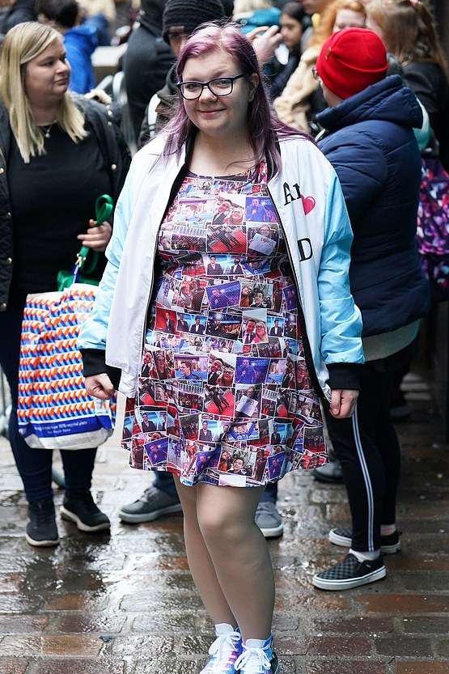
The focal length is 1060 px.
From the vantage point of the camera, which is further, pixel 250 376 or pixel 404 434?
pixel 404 434

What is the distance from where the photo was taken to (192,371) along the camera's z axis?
3.10 metres

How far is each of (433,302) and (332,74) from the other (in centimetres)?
145

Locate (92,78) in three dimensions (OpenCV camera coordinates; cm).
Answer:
(-99, -194, 800)

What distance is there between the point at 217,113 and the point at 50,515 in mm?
2295

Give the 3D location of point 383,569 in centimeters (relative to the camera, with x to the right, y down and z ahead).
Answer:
(64, 93, 424)

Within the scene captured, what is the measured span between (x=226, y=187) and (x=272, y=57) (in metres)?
2.10

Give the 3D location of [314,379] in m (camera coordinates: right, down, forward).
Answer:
(0.27, 0.13, 3.21)

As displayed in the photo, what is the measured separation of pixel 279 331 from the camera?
3.13 m

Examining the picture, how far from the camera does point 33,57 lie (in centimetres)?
416

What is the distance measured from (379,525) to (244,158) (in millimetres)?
1785

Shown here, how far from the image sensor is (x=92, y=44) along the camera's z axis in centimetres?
776

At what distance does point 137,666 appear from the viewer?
11.9 feet

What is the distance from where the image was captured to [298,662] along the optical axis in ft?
11.9

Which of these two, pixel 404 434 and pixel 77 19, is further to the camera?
pixel 77 19

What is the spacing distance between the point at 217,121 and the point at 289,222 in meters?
0.35

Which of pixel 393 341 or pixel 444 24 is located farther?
pixel 444 24

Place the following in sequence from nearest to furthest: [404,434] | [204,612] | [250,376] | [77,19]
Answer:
[250,376] → [204,612] → [404,434] → [77,19]

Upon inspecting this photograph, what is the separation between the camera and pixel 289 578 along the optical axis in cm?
426

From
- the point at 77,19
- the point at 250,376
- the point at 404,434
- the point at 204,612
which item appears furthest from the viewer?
the point at 77,19

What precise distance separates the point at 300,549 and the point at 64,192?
1795mm

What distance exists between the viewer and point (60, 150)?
4.31m

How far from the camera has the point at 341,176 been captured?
12.2 feet
